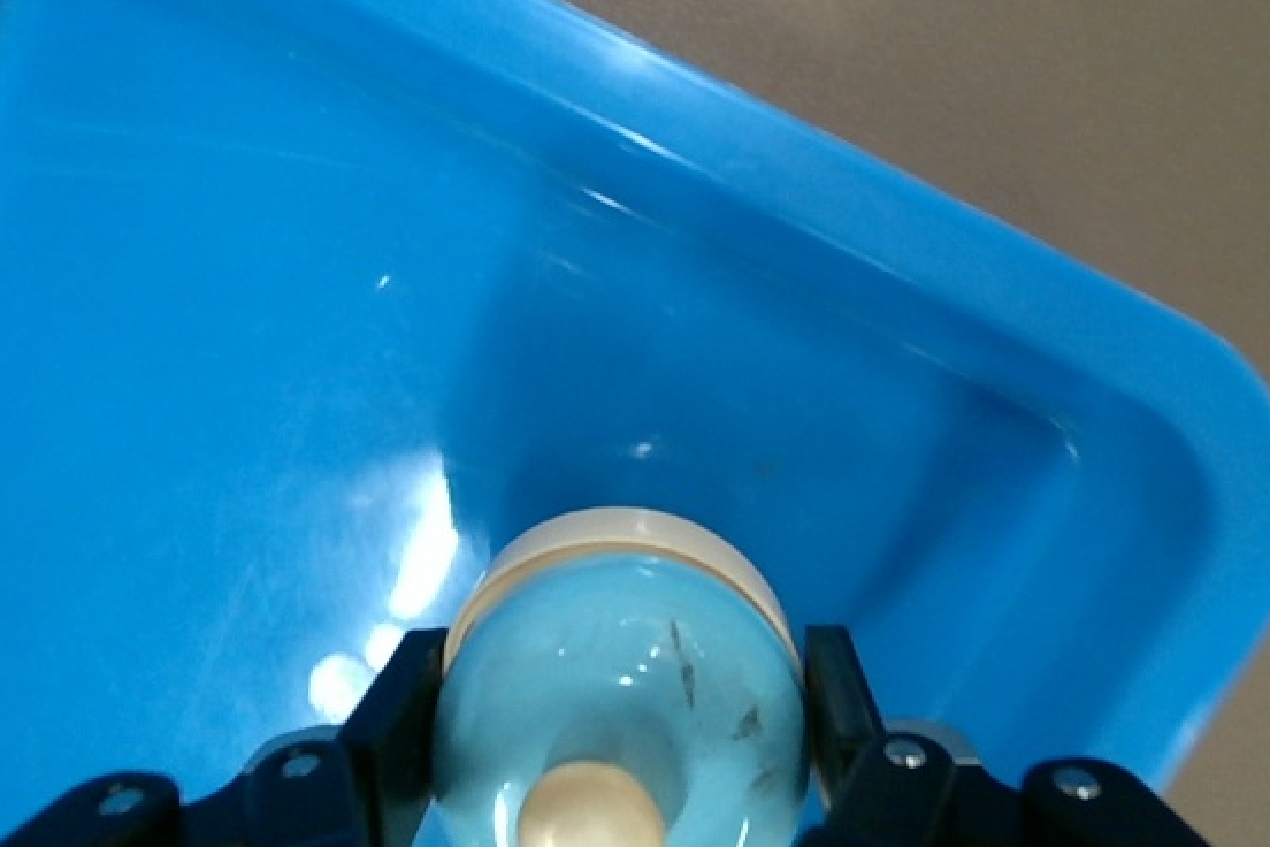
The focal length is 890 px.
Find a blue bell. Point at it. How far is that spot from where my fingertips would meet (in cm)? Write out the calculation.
Where the fingertips would meet: pixel (625, 663), depth: about 16.4 cm
Blue bell: pixel (622, 705), depth: about 12.2 cm
Forward = object depth - fingertip depth = 12.2 - 16.4 = -4.2 cm
Right of the fingertips: about 0.2 cm
Down from the fingertips: about -0.9 cm
Total distance = sqrt(forward^2 + right^2 + down^2) = sqrt((-4.2)^2 + 0.2^2 + (-0.9)^2) = 4.3 cm
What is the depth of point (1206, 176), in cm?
16.1
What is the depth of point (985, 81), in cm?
16.0
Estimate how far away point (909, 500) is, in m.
0.170
